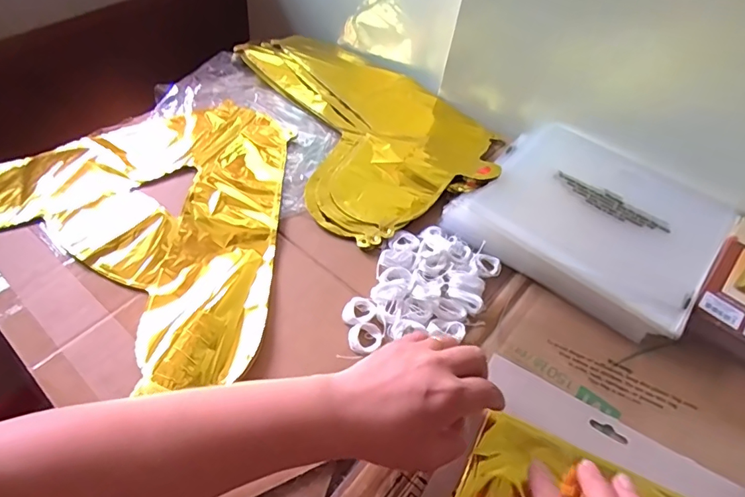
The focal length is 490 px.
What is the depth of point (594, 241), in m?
0.49
